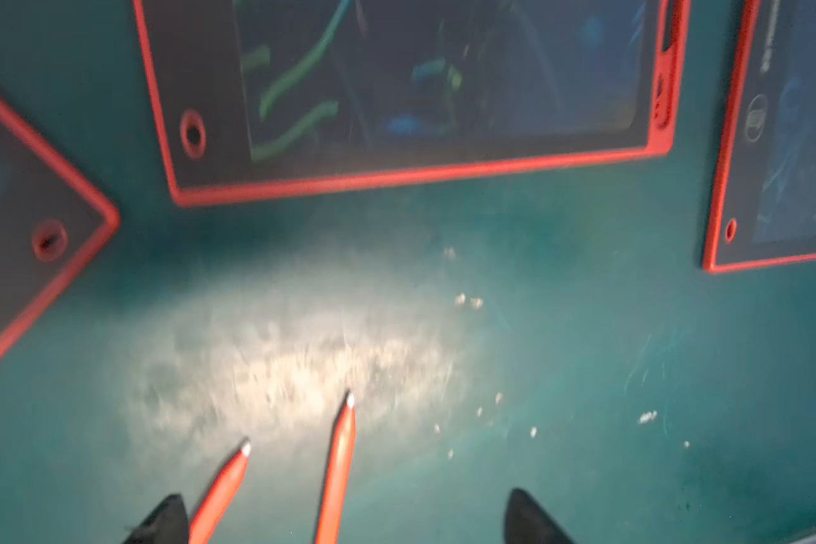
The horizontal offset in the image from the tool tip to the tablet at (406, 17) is 0.022 m to the right.
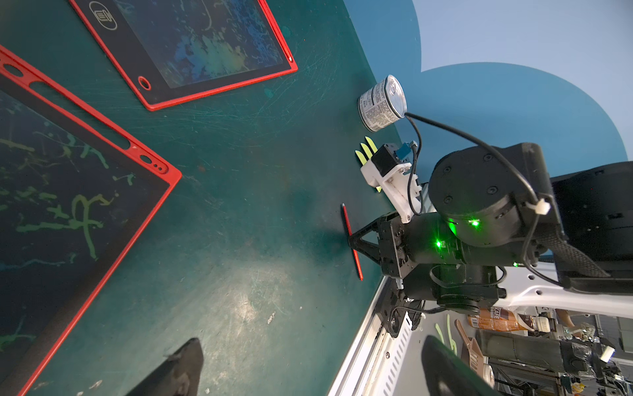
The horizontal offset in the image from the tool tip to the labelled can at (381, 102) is 0.121 m to the right.
